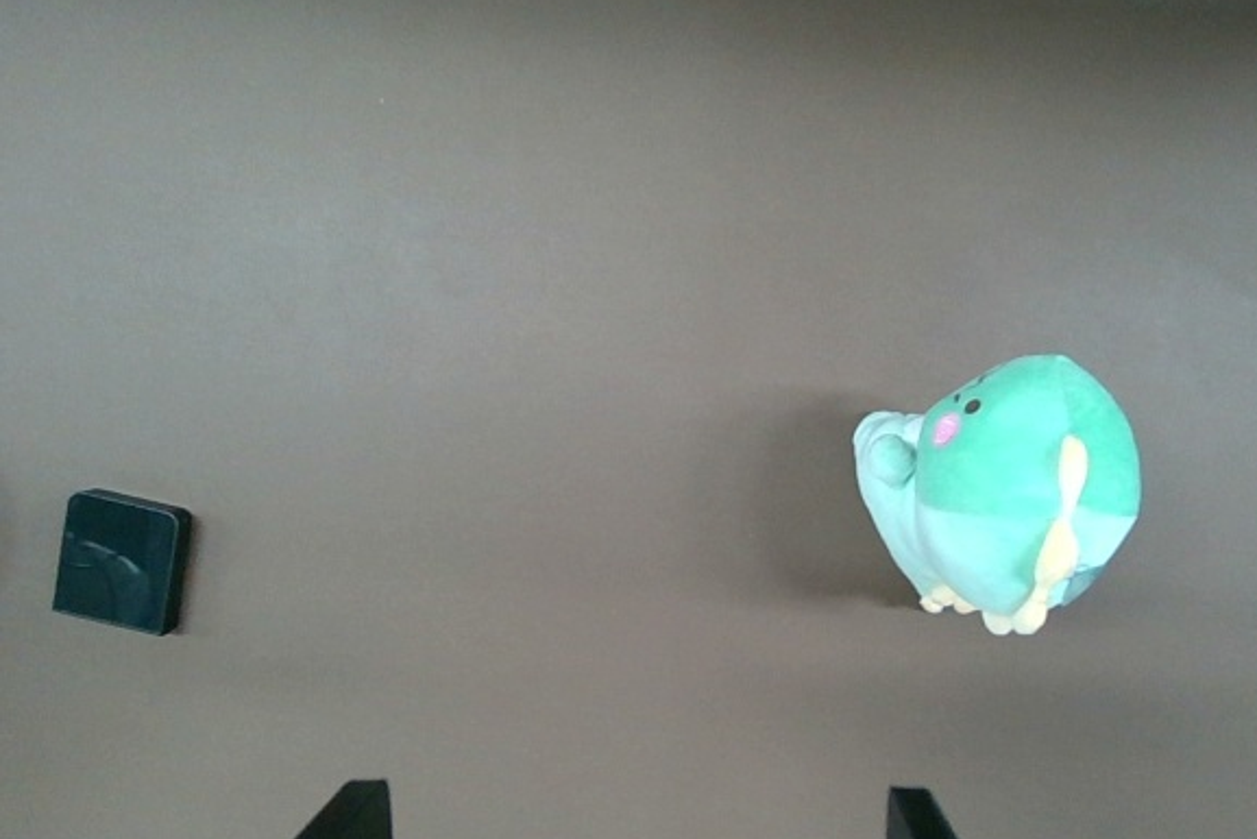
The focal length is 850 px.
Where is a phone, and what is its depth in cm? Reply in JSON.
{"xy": [125, 558], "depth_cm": 54.4}
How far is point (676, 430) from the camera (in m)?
0.55
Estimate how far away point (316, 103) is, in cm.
52.4
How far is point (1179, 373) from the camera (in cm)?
54.6
